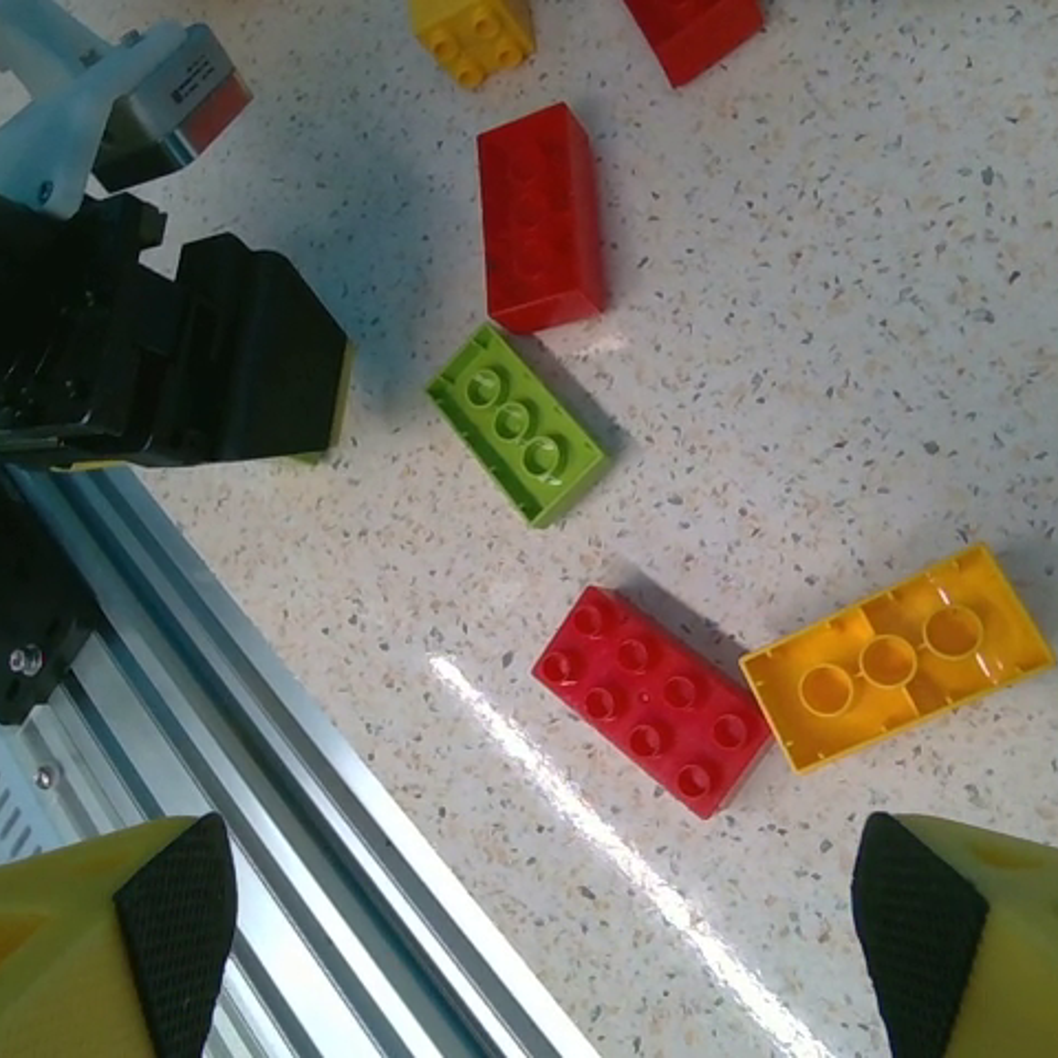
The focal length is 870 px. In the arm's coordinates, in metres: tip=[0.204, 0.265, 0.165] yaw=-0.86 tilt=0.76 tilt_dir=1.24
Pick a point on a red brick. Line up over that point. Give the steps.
Red brick: pixel (655, 699)
Spot straight below the gripper: (780, 764)
Error right in the picture ≈ -0.032 m
Error up in the picture ≈ 0.016 m
Picture right, in the arm's axes = (cos(yaw), sin(yaw)) = (cos(-0.86), sin(-0.86)) = (0.652, -0.758)
Picture up, in the arm's axes = (-sin(yaw), cos(yaw)) = (0.758, 0.652)
Move = error right × picture right + error up × picture up = -0.032 × (0.652, -0.758) + 0.016 × (0.758, 0.652) = (-0.009, 0.035) m
Goal = tip + move = (0.204, 0.265) + (-0.009, 0.035) = (0.195, 0.300) m
Length of the move = √((-0.009)² + 0.035²) = 0.036 m
Lined up already (within 0.02 m)? 0.036 ≥ 0.02, so no
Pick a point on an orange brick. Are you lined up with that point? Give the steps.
Orange brick: pixel (895, 655)
Spot straight below the gripper: (780, 764)
Error right in the picture ≈ 0.029 m
Error up in the picture ≈ 0.026 m
Picture right, in the arm's axes = (cos(yaw), sin(yaw)) = (cos(-0.86), sin(-0.86)) = (0.652, -0.758)
Picture up, in the arm's axes = (-sin(yaw), cos(yaw)) = (0.758, 0.652)
Move = error right × picture right + error up × picture up = 0.029 × (0.652, -0.758) + 0.026 × (0.758, 0.652) = (0.039, -0.005) m
Goal = tip + move = (0.204, 0.265) + (0.039, -0.005) = (0.243, 0.260) m
Length of the move = √(0.039² + (-0.005)²) = 0.039 m
Lined up (within 0.02 m)? 0.039 ≥ 0.02, so no
